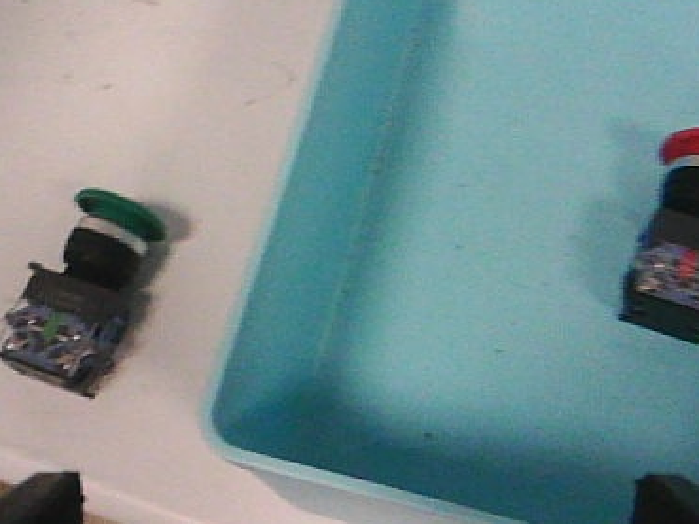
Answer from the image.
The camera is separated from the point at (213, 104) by 422 mm.
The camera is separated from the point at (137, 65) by 434 mm.
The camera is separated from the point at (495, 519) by 236 mm.
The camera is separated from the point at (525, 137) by 402 mm.
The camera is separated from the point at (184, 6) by 448 mm.
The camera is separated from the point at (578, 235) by 380 mm.
